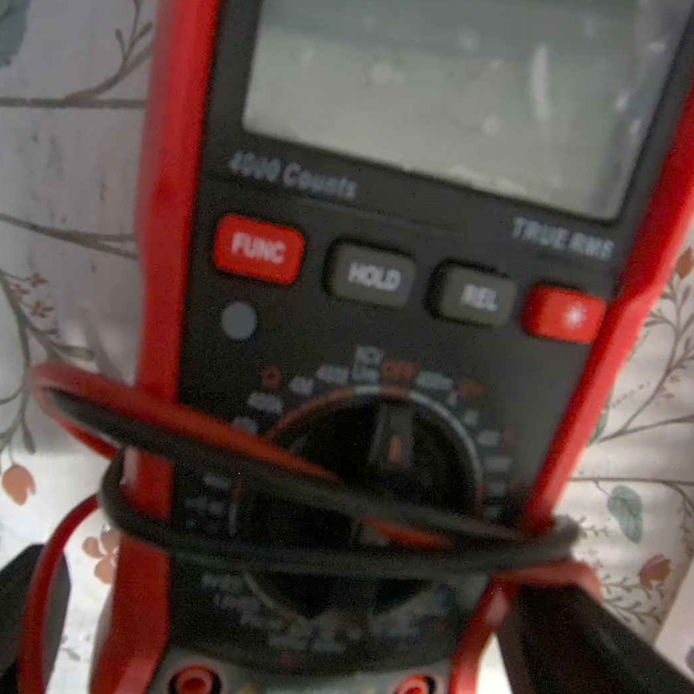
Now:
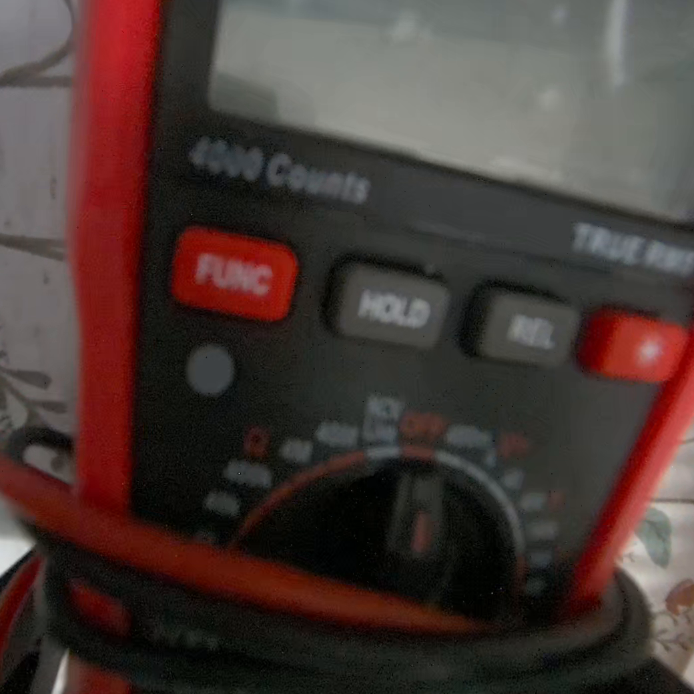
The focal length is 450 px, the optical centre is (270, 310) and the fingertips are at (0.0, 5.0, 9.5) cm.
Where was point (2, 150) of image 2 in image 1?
[61, 159]
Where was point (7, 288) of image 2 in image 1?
[61, 275]
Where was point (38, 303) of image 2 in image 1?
[85, 288]
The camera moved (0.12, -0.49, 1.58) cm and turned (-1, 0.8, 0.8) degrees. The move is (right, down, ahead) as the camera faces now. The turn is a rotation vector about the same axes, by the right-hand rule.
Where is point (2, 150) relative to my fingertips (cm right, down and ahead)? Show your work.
Same point in image 1: (61, 159)
Lens distortion: small
With the camera's turn undone = (61, 159) rotated by (1, -0.8, -0.8) degrees = (50, 152)
Shift in x = 50 − 2 = 48 px
Pixels from centre = 50 − 270 = -220 px
Depth = (focal length × move right − pixels from centre × move ahead) / shift = (450 × 0.12 − (-220) × 1.58) / 48 = (54 − (-347.6)) / 48 = 401.6 / 48 = 8.4 cm
Right of the camera ≈ -5.0 cm
Down from the camera ≈ -2.8 cm
Offset = (right, down, depth) − fingertips = (-5.0, -2.8, 8.4) − (0.0, 5.0, 9.5) = (-5.0, -7.8, -1.1) cm
Between the fingers? no
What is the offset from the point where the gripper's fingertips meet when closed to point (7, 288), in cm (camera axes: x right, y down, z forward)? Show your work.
Same point in image 1: (61, 275)
Lens distortion: small
With the camera's turn undone = (61, 275) rotated by (1, -0.8, -0.8) degrees = (52, 270)
Shift in x = 52 − 7 = 45 px
Pixels from centre = 52 − 270 = -218 px
Depth = (focal length × move right − pixels from centre × move ahead) / shift = (450 × 0.12 − (-218) × 1.58) / 45 = (54 − (-344.44)) / 45 = 398.44 / 45 = 8.9 cm
Right of the camera = (x − centre x) × depth / focal length = (7 − 270) × 8.9 / 450 = -5.2 cm
Down from the camera = (y − centre y) × depth / focal length = (288 − 310) × 8.9 / 450 = -0.4 cm
Offset = (right, down, depth) − fingertips = (-5.2, -0.4, 8.9) − (0.0, 5.0, 9.5) = (-5.2, -5.4, -0.6) cm
Between the fingers? no
